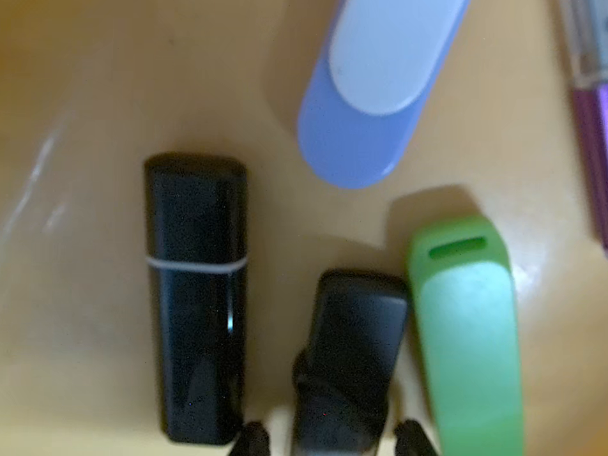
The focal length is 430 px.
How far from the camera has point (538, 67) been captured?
2.67 inches

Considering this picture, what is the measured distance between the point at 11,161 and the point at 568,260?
10.7cm

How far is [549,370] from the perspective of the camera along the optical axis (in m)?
0.093

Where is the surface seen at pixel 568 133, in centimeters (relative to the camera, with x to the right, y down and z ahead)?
(4.8, -1.6, 7.2)

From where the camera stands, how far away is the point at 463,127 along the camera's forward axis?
7.3 cm

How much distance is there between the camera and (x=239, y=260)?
0.266 ft

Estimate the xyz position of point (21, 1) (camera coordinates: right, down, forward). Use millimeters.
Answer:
(-45, -34, 71)

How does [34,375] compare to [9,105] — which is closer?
[9,105]

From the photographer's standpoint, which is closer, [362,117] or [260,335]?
[362,117]

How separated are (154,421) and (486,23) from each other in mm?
104

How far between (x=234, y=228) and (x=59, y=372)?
0.178ft

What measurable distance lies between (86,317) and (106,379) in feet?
0.049

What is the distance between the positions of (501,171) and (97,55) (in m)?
0.074

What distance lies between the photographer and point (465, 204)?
0.079 meters

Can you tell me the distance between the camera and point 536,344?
0.296 feet

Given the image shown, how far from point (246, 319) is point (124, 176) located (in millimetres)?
36

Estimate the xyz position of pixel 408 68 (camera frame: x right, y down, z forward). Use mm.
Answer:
(16, -22, 62)

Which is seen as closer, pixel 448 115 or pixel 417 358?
pixel 448 115

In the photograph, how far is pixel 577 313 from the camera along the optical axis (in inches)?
3.41

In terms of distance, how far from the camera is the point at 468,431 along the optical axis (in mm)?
91

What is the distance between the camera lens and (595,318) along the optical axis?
0.087m
